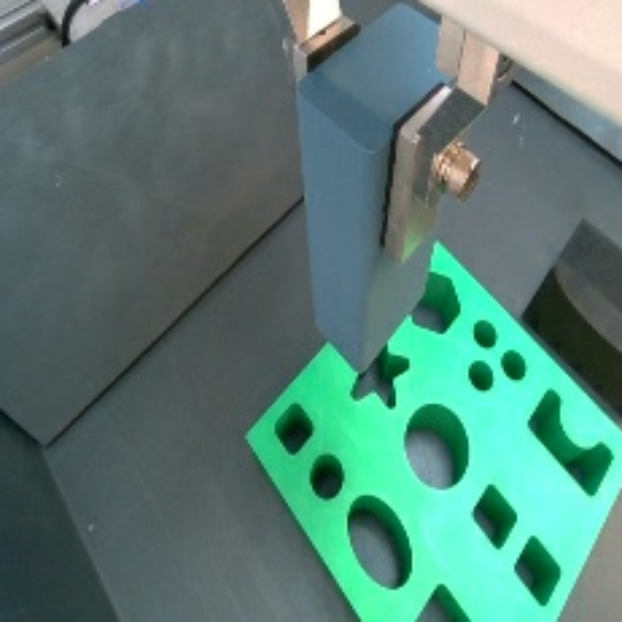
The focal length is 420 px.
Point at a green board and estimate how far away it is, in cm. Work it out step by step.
Pixel: (529, 475)
Endpoints: (338, 581), (559, 368)
Apparent size = sqrt((559 - 338)^2 + (581 - 368)^2) = 307 px
Physical size: about 23.2 cm
Depth = focal length * physical size / apparent size = 420 * 23.2 / 307 = 31.7 cm
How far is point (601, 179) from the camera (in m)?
0.53
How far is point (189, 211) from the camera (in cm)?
43.0
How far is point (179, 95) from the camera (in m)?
0.41
